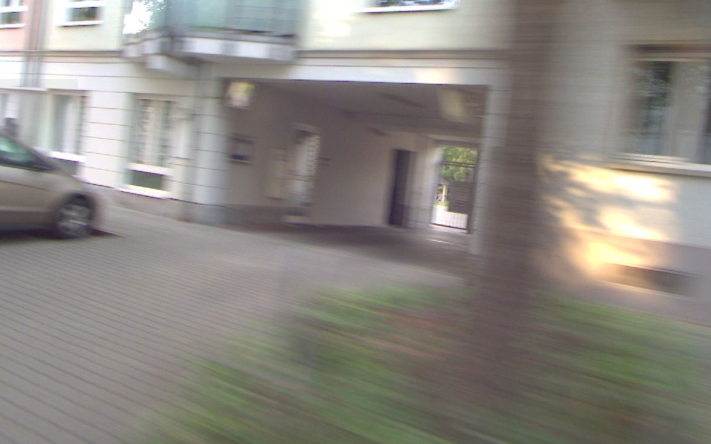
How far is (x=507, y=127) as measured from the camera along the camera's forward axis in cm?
215

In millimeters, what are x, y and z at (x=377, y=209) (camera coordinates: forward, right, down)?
(17376, 651, -368)

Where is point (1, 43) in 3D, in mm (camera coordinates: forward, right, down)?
(14751, -8994, -4381)

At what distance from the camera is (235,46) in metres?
9.99

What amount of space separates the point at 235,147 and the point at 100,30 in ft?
13.8

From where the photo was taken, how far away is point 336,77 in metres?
9.59

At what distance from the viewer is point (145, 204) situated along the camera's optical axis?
11.8m

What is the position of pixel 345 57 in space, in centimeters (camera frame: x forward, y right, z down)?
(946, -15, -255)

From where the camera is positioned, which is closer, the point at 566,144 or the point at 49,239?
the point at 566,144

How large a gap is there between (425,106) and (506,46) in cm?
1041

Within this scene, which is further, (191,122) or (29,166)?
(191,122)

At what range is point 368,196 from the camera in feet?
55.1

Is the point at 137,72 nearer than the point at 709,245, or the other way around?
the point at 709,245

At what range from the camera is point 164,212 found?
11613 mm

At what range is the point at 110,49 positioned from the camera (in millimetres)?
12554

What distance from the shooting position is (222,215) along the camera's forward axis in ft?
38.0

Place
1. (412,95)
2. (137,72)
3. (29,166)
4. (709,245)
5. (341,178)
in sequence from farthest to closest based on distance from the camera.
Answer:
(341,178), (137,72), (412,95), (29,166), (709,245)

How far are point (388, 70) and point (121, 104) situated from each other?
6338 mm

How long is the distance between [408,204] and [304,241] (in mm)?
9055

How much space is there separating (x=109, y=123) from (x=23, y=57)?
3.79 metres

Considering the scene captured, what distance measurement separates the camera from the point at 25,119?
14.1 meters

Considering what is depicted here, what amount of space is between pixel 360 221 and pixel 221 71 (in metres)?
6.88

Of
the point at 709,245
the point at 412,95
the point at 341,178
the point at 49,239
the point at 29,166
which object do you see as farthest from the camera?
the point at 341,178
